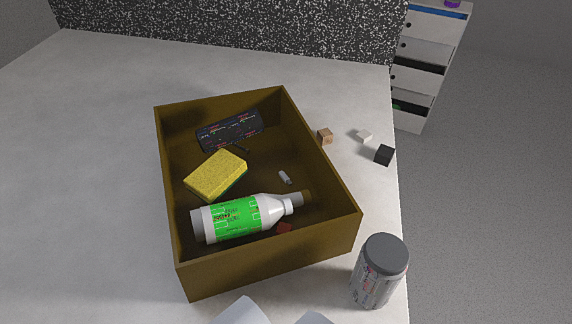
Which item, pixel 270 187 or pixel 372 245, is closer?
pixel 372 245

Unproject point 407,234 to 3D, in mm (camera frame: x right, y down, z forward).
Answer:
(634, 378, 1752)

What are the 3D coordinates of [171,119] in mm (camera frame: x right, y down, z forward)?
(-259, -97, 763)

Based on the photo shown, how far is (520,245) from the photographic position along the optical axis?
1.728m

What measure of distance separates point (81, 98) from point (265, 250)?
2.494ft

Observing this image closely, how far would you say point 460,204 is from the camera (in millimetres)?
1903

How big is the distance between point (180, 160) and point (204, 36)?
587 millimetres

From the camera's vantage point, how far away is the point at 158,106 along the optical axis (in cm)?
73.3

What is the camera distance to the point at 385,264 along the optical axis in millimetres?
472

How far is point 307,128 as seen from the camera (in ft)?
2.289

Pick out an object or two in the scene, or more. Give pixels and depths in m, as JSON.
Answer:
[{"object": "jar", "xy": [378, 270], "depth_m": 0.471}, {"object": "bottle", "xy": [242, 217], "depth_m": 0.553}, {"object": "block", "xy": [324, 136], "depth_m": 0.820}]

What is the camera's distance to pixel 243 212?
0.555 m

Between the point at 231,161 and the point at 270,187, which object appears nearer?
the point at 231,161

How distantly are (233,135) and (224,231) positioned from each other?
0.682 ft

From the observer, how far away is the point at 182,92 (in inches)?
38.79

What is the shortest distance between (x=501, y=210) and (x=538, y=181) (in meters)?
0.402

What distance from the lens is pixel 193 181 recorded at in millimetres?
636

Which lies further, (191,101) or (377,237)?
(191,101)
